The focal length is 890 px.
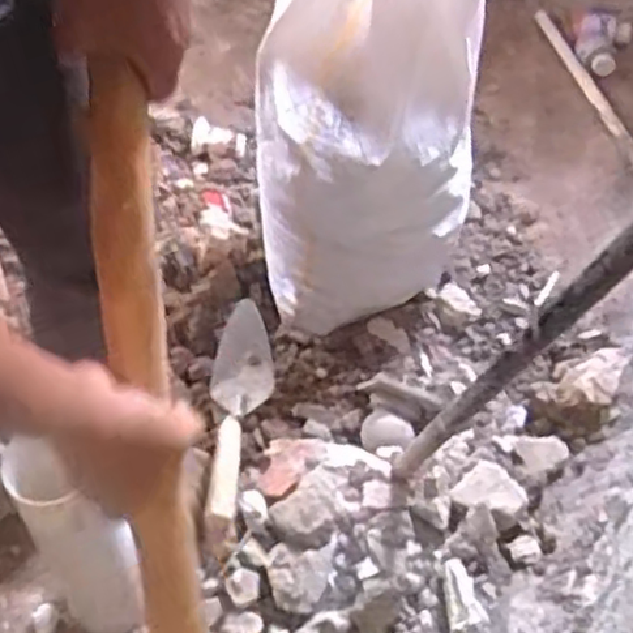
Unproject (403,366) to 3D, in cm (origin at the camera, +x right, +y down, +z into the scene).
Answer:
(11.4, 6.2, 118.2)

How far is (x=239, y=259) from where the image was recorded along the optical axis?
4.159 ft

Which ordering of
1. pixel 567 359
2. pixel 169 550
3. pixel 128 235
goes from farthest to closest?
1. pixel 567 359
2. pixel 169 550
3. pixel 128 235

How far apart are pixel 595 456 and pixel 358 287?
0.353 m

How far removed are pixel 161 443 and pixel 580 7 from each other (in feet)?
4.457

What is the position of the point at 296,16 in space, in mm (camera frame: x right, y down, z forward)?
(-23, -353, 1008)

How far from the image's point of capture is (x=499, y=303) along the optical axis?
1.262 meters

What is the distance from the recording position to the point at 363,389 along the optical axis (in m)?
1.166

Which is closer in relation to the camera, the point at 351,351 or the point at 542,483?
the point at 542,483

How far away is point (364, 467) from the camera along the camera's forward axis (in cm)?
107.8

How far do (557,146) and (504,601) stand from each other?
0.769 meters

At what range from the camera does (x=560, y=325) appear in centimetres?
71.2

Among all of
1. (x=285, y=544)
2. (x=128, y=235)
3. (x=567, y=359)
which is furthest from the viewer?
(x=567, y=359)

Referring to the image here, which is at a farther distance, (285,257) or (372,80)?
(285,257)

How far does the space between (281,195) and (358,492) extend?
365mm

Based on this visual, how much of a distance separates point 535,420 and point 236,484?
1.255 feet

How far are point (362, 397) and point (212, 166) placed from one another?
448 mm

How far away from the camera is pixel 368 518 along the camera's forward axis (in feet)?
3.413

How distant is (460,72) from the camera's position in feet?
3.323

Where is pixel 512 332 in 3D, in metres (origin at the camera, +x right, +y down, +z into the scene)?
(0.267, 0.019, 1.236)

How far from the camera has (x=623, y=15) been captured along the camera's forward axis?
158.4cm

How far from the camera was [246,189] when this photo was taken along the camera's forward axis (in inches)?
52.95

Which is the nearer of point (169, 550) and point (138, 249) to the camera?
point (138, 249)
